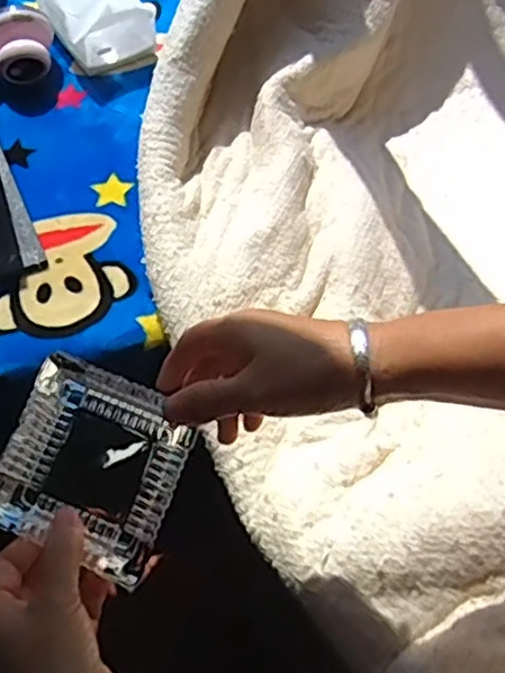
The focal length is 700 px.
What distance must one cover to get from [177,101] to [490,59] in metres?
0.449

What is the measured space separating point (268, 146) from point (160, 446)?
347 mm

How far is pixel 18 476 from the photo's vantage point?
42.9cm

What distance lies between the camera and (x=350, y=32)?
2.434ft

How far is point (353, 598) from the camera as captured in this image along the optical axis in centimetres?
51.5

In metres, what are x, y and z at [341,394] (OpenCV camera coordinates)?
(0.045, 0.028, 0.383)

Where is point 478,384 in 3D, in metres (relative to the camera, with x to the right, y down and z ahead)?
(0.107, 0.020, 0.364)

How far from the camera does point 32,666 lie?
0.356 metres

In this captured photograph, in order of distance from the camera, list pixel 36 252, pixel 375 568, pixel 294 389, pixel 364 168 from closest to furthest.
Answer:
1. pixel 294 389
2. pixel 375 568
3. pixel 36 252
4. pixel 364 168

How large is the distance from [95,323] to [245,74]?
0.329 meters

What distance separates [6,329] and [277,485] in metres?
0.265

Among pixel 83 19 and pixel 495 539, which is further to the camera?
pixel 83 19

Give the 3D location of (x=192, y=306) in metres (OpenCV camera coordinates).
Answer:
(-0.052, -0.027, 0.605)

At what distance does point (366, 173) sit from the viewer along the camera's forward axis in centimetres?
72.1

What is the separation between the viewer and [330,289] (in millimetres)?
636

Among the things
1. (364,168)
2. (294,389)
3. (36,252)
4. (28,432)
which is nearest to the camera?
(294,389)

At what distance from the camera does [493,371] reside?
357mm

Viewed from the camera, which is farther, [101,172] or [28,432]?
[101,172]

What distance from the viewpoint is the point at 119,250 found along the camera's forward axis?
26.03 inches

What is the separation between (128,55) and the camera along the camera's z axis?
2.539ft

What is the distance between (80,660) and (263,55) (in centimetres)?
61.6

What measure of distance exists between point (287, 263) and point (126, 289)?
14.9 centimetres

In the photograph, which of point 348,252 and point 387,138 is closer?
point 348,252
